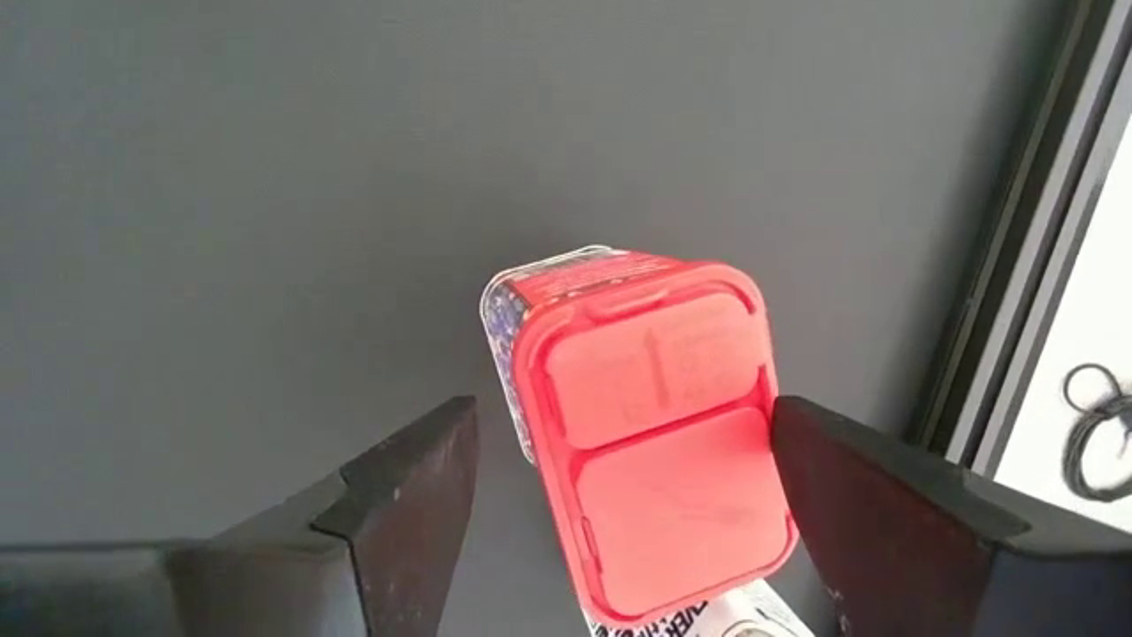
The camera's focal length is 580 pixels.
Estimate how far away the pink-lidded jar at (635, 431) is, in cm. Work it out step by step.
True size ~ 4.7 cm
Opposite edges: (533, 463), (777, 388)
Apparent size = sqrt((777 - 533)**2 + (463 - 388)**2) = 255 px
Depth = focal length * true size / apparent size = 580 * 4.7 / 255 = 10.7 cm
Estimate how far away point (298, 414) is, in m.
0.17
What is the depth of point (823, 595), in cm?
22.4
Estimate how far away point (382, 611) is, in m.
0.07
